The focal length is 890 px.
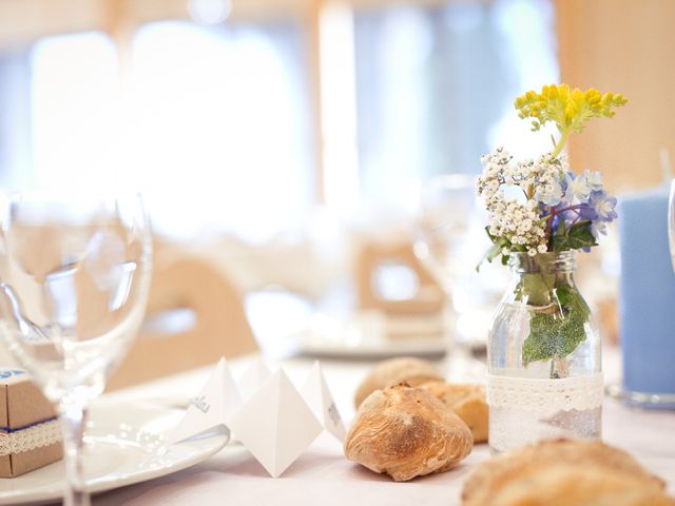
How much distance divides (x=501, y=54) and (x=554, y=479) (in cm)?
604

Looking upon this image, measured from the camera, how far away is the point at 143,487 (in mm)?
648

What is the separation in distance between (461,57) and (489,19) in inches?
12.5

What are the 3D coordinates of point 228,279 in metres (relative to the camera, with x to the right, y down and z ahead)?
(-0.19, 0.05, 1.59)

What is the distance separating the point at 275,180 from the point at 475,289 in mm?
4588

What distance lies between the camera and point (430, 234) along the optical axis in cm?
117

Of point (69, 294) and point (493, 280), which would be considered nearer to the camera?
point (69, 294)

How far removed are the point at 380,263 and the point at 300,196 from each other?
4.08 meters

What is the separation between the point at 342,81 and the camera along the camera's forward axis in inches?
263

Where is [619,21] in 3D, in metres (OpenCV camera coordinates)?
(0.89, -0.73, 2.82)

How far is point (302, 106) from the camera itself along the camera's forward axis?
6730 mm

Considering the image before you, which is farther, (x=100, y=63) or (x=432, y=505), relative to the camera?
(x=100, y=63)

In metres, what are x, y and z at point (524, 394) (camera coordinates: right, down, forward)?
(0.13, 0.10, 0.64)

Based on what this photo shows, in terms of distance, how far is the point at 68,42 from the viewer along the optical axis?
739cm

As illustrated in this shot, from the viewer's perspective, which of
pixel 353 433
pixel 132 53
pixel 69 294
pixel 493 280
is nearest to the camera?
pixel 69 294

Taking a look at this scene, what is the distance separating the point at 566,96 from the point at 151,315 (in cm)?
104

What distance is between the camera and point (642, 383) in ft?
2.94

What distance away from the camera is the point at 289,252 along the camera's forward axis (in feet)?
18.7

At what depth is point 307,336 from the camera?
1.46 metres

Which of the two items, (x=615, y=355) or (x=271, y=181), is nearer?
(x=615, y=355)

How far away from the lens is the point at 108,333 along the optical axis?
50 centimetres

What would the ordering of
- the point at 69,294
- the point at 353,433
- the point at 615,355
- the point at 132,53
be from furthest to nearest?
1. the point at 132,53
2. the point at 615,355
3. the point at 353,433
4. the point at 69,294

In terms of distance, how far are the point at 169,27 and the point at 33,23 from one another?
4.18ft
